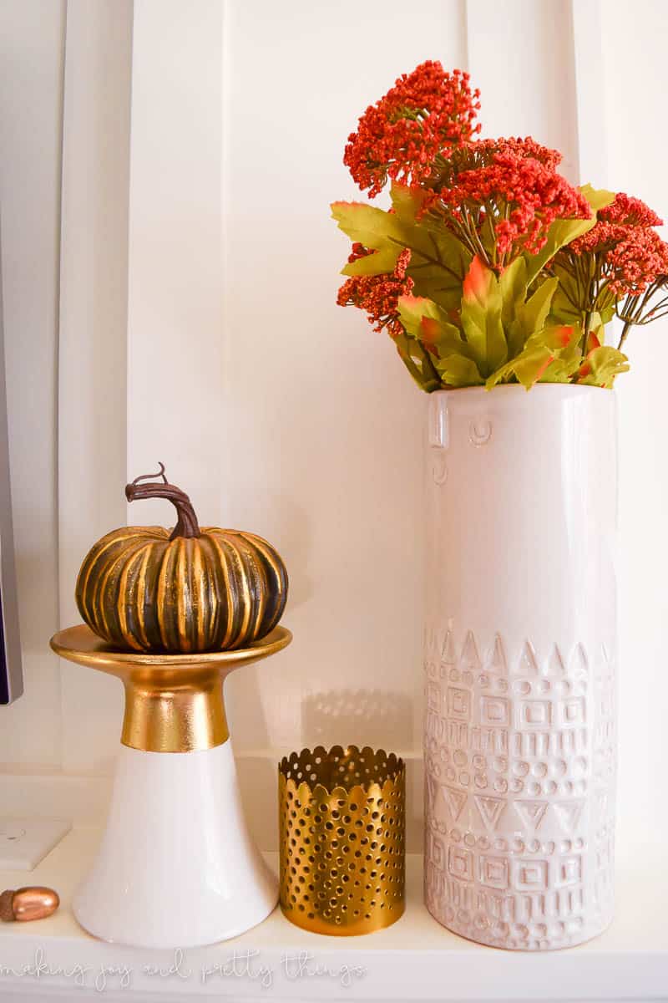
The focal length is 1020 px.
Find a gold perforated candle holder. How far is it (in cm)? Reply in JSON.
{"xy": [342, 839], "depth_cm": 54.7}
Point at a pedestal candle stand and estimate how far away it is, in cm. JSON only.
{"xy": [174, 802], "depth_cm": 54.4}
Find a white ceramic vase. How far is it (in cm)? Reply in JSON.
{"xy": [521, 665], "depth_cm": 52.2}
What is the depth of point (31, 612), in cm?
69.2
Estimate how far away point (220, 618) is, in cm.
53.0
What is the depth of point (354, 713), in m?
0.66
